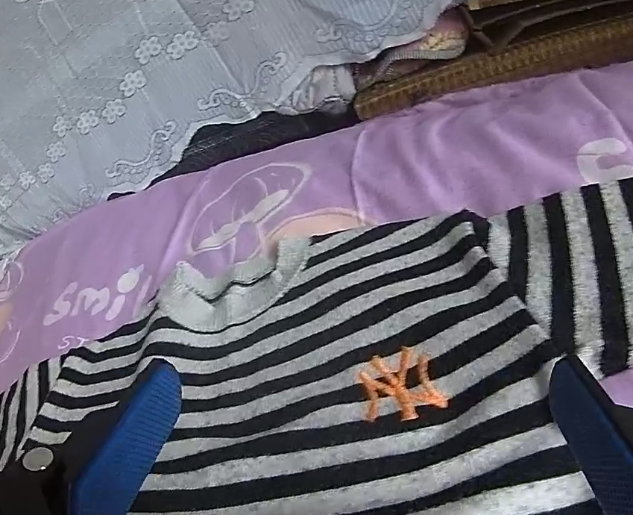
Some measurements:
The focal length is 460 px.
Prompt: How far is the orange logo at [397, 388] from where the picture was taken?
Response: 24.1cm.

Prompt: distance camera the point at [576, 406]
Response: 9.0cm.

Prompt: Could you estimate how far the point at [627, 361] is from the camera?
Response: 17.6cm.

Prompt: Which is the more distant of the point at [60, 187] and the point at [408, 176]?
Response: The point at [60, 187].

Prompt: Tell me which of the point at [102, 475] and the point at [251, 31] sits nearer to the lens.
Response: The point at [102, 475].

